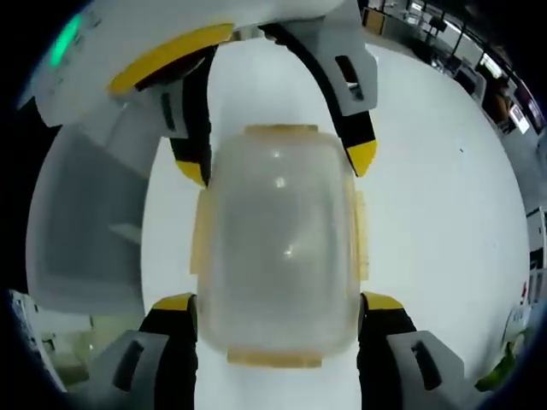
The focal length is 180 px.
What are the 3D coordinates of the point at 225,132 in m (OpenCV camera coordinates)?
(-0.073, -0.110, 0.232)

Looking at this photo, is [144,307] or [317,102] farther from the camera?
[317,102]

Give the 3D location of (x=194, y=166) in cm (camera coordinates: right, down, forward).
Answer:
(-5.7, -3.1, 11.4)

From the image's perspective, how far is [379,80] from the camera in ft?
0.903

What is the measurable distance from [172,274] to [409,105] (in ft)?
1.633

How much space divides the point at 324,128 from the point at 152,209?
25.9 cm

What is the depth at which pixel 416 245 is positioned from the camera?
6.73 inches

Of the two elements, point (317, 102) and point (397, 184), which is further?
point (317, 102)

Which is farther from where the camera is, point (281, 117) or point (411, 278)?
point (281, 117)

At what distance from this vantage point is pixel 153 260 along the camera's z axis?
0.182 meters

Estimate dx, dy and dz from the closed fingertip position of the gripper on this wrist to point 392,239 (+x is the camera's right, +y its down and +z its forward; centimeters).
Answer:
(12.2, -2.2, 4.8)

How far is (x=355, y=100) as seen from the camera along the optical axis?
0.068m

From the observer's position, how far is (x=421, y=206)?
7.31 inches

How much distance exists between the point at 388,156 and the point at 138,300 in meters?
0.385

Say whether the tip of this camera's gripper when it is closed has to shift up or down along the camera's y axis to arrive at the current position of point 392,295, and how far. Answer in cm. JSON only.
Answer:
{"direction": "down", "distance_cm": 4.0}

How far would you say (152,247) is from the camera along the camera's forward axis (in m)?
0.187

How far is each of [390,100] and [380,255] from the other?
0.968ft

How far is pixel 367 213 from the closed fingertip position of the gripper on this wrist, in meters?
0.120

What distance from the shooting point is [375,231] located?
18.1cm

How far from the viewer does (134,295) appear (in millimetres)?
158

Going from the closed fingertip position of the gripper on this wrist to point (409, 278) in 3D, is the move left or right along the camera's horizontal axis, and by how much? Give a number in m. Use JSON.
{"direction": "right", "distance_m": 0.146}

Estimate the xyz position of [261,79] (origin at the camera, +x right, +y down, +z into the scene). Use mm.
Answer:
(-29, -247, 273)

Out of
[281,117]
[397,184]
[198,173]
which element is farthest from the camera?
[281,117]

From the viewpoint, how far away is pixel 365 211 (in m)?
0.188

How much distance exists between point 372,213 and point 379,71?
0.392m

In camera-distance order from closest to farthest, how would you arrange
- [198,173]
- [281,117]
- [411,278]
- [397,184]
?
[198,173] < [411,278] < [397,184] < [281,117]

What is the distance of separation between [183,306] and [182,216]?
14.2cm
